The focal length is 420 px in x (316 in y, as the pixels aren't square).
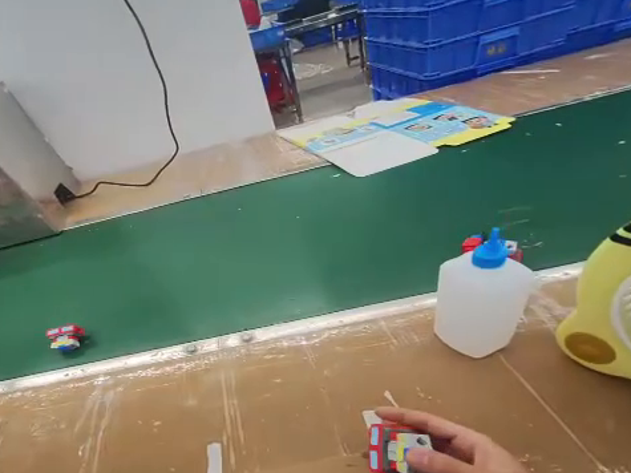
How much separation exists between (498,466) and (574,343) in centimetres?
21.7

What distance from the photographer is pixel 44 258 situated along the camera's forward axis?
0.873 meters

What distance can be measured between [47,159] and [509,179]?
116.0 centimetres

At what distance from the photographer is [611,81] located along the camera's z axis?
120.6 centimetres

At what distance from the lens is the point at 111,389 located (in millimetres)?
484

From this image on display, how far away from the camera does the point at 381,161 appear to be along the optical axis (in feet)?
3.383

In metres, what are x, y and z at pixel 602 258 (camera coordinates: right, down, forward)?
(0.229, 0.029, 0.389)

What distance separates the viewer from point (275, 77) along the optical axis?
3.807m

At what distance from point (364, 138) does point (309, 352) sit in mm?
836

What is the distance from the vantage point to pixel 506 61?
1507 millimetres

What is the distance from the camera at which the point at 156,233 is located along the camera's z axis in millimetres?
921

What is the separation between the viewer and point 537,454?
374mm

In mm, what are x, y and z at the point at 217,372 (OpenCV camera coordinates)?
(-125, 228, 489)

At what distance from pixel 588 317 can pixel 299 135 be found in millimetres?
993

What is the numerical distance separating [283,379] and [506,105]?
104.4cm

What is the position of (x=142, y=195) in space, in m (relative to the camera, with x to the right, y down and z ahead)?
(-0.459, -0.143, 1.075)

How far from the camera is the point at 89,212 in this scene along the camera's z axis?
1.051 metres
